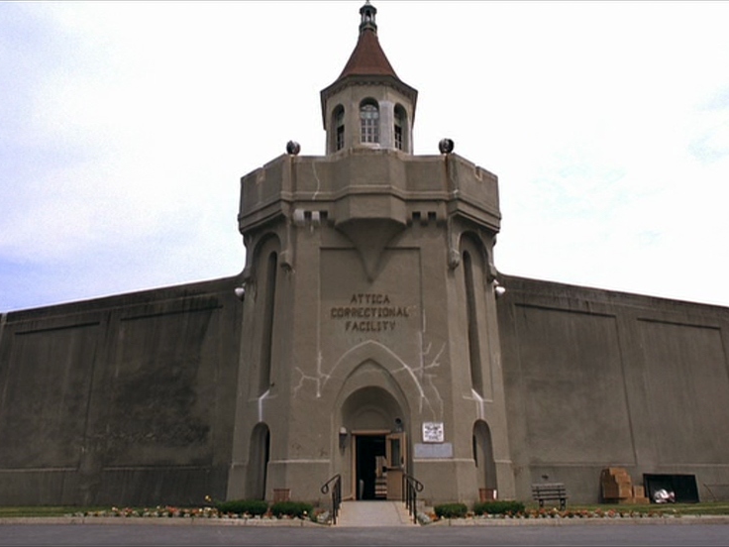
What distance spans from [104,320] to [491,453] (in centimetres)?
1780

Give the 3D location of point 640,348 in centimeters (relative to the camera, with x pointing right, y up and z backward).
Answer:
(1201, -325, -2993)

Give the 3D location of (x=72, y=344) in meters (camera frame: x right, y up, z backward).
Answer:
(-12.92, -3.13, -30.61)

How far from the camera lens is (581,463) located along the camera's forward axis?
1065 inches

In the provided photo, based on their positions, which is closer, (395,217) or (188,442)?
(395,217)

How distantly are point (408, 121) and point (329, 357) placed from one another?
9743 millimetres

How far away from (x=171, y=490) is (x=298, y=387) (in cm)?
852

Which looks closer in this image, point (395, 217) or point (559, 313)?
point (395, 217)

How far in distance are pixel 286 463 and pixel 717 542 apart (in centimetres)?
1236

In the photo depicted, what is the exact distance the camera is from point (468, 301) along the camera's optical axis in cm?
2446

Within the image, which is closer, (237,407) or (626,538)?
(626,538)

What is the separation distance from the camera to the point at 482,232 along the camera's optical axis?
24897 mm

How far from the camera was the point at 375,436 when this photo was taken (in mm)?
22171

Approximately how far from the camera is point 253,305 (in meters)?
24.6

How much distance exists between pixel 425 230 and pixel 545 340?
8.57 m

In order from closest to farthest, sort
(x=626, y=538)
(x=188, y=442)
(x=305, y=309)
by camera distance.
(x=626, y=538) → (x=305, y=309) → (x=188, y=442)

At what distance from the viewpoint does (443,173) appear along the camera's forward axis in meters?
23.7

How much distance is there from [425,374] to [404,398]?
1.01 meters

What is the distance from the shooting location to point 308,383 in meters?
21.3

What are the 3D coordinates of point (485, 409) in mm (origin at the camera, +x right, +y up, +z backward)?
(4023, -4512, -22821)

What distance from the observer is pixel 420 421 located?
20975 mm

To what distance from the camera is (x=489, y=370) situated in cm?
2399

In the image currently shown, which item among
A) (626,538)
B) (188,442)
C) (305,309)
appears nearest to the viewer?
(626,538)
